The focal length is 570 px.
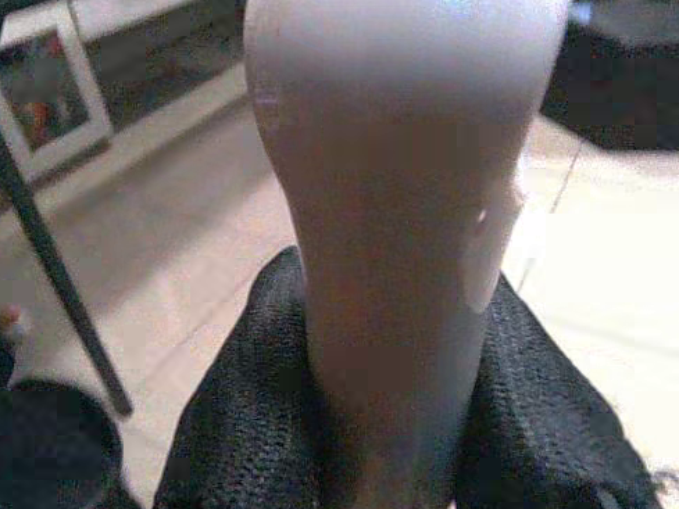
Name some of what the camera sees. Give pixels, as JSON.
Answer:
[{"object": "broom handle", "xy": [408, 167]}]

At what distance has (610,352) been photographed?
927mm

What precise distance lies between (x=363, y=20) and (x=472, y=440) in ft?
0.16

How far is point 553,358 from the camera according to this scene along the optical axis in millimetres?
68

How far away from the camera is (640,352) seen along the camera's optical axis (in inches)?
36.29

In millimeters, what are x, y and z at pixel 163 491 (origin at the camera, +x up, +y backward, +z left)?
(-26, -62, 19)

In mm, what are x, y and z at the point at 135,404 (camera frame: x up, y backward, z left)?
(-245, -929, 334)

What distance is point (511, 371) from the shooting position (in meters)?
0.07

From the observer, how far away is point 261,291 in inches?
3.14

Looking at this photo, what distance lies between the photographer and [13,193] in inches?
26.65

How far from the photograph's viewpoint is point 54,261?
0.75 meters

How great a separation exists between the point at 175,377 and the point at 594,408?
972 mm

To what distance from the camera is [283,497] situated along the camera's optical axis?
0.177 feet
